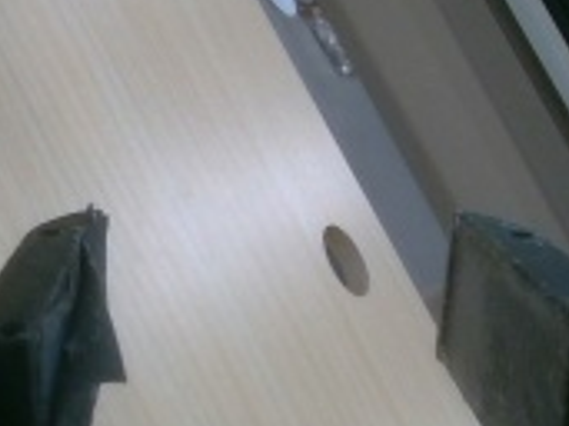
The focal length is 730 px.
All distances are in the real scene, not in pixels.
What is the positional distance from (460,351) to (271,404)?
252mm

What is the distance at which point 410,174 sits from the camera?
1089 mm

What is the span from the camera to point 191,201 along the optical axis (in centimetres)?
36.0

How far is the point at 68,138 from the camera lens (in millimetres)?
303

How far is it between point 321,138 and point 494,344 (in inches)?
17.69

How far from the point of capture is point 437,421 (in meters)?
0.485

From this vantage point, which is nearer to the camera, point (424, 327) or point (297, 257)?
point (297, 257)

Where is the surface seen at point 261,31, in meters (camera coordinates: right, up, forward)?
(-0.018, 0.132, 0.528)

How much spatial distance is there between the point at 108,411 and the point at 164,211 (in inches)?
4.29

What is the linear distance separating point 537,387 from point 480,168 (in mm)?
1003

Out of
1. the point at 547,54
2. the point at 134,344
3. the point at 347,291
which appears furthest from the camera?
the point at 547,54

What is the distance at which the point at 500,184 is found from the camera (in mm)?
1043

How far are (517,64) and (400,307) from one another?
0.604m

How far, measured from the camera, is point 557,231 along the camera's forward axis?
1.025 metres

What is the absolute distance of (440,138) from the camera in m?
1.064

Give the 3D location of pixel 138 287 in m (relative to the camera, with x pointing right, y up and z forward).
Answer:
(-0.062, -0.031, 0.299)

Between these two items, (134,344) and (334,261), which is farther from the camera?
(334,261)

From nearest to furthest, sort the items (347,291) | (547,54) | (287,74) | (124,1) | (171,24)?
(124,1), (171,24), (347,291), (287,74), (547,54)

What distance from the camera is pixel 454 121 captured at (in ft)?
3.451

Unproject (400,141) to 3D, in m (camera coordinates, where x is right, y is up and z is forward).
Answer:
(0.168, 0.105, 1.086)

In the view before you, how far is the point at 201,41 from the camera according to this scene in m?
0.447

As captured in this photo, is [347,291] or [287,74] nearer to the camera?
[347,291]

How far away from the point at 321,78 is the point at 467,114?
21.1 cm
